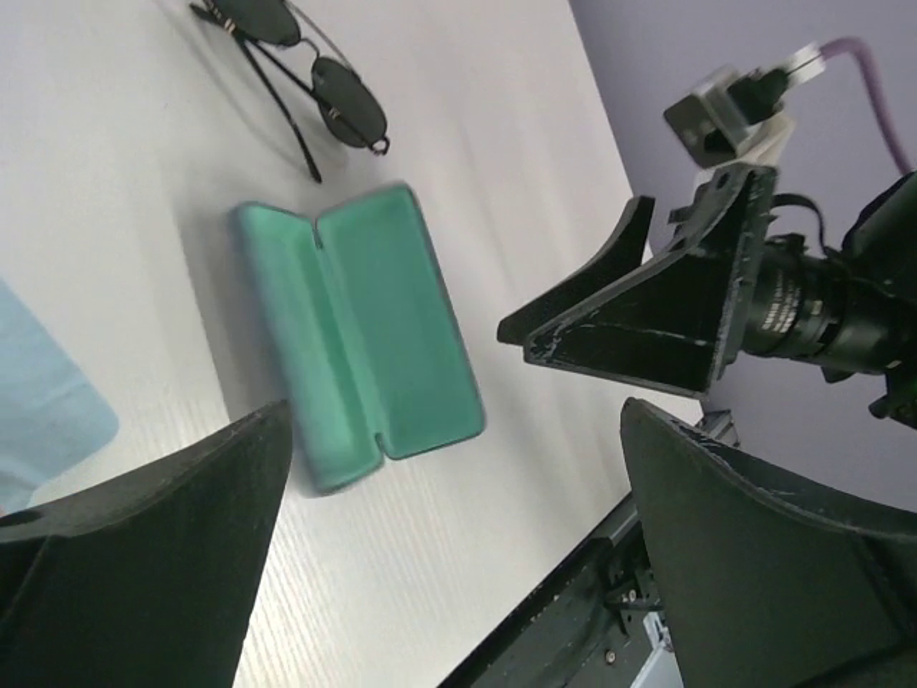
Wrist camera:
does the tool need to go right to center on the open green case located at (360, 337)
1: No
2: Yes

1

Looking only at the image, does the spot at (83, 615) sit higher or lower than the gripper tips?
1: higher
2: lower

2

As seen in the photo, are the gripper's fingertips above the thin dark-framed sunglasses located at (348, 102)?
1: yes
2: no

2

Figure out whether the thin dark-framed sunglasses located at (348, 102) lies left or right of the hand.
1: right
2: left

2

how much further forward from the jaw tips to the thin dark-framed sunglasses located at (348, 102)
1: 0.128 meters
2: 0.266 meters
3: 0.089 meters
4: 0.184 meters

2

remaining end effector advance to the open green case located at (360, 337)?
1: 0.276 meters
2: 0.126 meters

2

